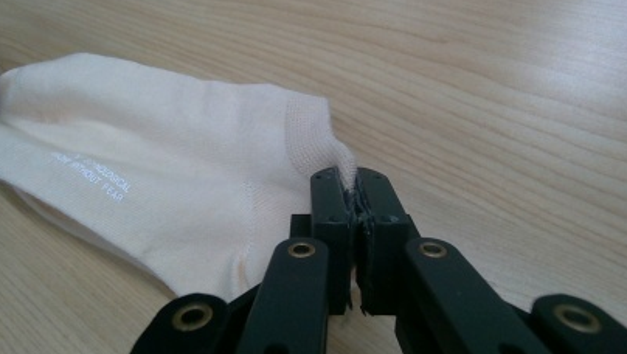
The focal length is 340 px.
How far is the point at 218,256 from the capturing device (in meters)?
0.098

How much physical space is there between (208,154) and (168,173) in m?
0.017

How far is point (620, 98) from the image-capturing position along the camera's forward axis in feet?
0.473

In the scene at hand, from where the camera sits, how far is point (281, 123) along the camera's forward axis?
0.396ft

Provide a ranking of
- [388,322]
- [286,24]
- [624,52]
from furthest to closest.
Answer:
[286,24] → [624,52] → [388,322]

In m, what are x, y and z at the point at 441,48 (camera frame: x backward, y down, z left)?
(-0.175, -0.067, -0.067)

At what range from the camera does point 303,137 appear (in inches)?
4.49

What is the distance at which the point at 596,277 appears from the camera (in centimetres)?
11.1

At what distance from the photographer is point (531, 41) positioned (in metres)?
0.169

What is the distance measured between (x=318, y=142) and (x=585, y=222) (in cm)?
10.1

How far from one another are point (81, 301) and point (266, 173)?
94 mm

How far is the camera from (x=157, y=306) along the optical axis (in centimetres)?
12.7

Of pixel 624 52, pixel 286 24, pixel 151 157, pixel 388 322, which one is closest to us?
pixel 388 322

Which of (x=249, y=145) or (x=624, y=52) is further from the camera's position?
(x=624, y=52)

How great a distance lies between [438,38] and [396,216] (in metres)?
0.141

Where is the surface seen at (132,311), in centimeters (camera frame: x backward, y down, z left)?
(-12.9, 5.1, 6.9)

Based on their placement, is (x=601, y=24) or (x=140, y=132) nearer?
(x=140, y=132)

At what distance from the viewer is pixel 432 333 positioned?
0.058m

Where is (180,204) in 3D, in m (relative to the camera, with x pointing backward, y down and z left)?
(-0.110, 0.009, 0.043)

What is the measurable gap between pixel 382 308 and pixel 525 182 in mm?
91

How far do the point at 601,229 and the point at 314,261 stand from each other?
115 mm

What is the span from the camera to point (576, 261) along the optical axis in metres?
0.114
